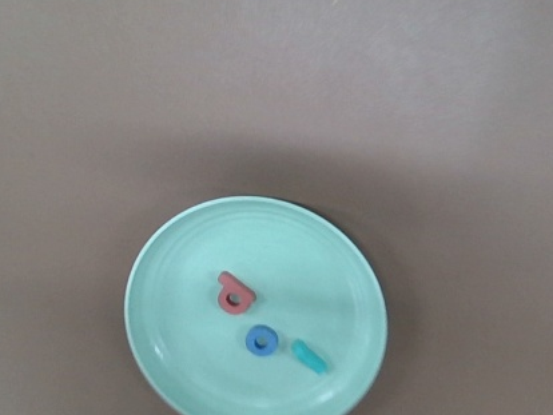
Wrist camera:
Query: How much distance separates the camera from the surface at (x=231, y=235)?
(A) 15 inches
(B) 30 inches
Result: (A) 15 inches
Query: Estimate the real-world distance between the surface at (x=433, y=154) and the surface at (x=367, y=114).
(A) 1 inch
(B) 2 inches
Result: (B) 2 inches
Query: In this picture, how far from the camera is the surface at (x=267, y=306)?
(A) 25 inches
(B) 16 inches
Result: (B) 16 inches
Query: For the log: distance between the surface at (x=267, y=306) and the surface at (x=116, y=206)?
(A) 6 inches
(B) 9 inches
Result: (A) 6 inches
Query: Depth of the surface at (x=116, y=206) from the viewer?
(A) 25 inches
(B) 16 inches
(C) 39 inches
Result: (B) 16 inches
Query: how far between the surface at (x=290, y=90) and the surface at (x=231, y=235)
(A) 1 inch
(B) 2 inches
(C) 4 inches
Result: (C) 4 inches
